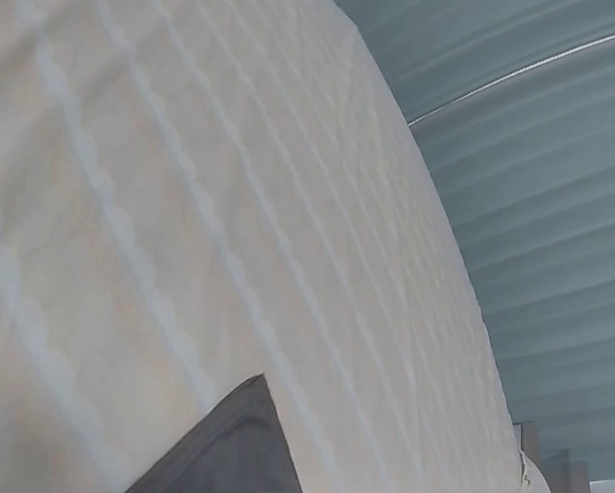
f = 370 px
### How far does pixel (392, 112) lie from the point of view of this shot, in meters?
1.005m from the camera.

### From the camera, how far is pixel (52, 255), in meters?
I'd say 0.170m.

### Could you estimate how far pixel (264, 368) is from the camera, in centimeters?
Approximately 26.4cm.

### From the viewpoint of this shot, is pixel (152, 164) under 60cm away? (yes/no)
Yes

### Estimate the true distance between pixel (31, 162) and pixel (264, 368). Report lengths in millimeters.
The distance is about 204mm.

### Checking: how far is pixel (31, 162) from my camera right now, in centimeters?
I'd say 17.9cm.

